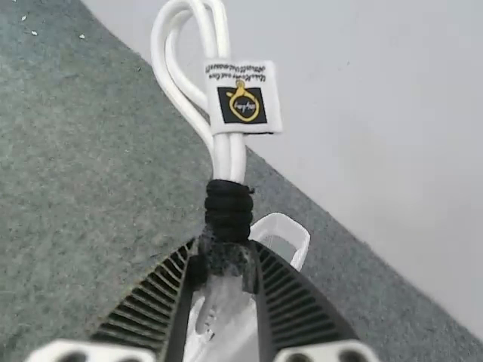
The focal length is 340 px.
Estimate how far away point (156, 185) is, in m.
0.456
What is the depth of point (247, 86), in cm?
12.5
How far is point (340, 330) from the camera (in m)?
0.084
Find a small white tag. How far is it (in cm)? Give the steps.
Location: (244, 103)
Opposite edges: (241, 61), (245, 133)
Apparent size = √((245 − 241)² + (133 − 61)²) = 72 px
Real size ≈ 2.6 cm
Distance from the camera = focal length × real size / apparent size = 340 × 2.6 / 72 = 12.3 cm
